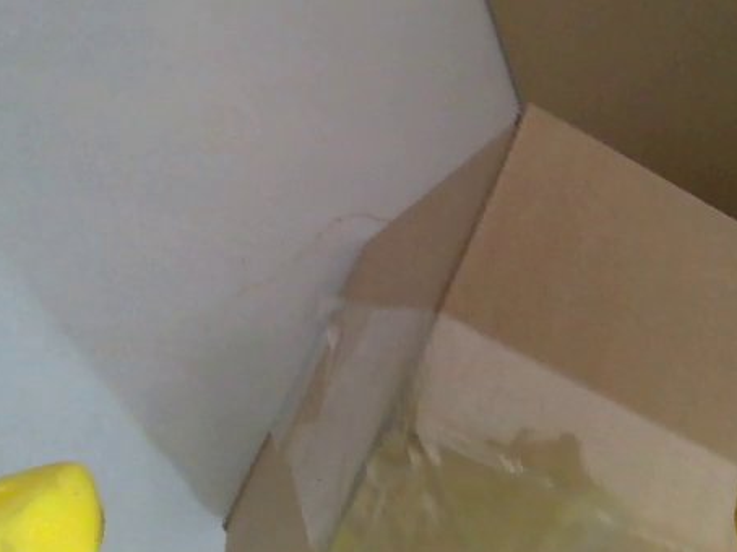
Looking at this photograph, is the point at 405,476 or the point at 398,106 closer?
the point at 405,476

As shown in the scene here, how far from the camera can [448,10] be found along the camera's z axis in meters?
0.305

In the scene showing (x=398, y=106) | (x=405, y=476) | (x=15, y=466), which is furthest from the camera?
(x=398, y=106)

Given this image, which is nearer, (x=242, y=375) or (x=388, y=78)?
(x=242, y=375)

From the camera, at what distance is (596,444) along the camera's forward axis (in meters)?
0.115

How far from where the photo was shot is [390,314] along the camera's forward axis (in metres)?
0.149

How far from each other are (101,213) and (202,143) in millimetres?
50

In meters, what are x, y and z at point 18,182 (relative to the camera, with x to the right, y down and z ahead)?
(-0.138, -0.037, 0.258)

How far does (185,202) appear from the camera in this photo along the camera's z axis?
270mm

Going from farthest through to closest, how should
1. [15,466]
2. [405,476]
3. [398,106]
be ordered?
[398,106] > [15,466] > [405,476]

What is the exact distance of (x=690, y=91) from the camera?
0.197 m

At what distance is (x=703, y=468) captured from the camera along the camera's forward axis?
0.120 metres

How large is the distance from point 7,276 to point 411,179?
0.555 ft

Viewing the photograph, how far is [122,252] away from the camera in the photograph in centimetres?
26.2

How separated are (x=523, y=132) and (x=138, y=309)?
18.9 cm

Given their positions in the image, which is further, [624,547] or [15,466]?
[15,466]

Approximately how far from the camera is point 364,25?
0.295 meters

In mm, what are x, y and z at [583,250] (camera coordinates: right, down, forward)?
(42, -5, 121)

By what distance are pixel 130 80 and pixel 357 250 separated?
11.9cm

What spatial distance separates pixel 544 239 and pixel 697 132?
0.115 meters

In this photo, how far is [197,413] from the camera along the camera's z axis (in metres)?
0.260

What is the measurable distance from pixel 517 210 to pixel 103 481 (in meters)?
0.206

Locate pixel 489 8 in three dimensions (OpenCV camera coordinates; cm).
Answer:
(5.9, -13.1, 30.5)
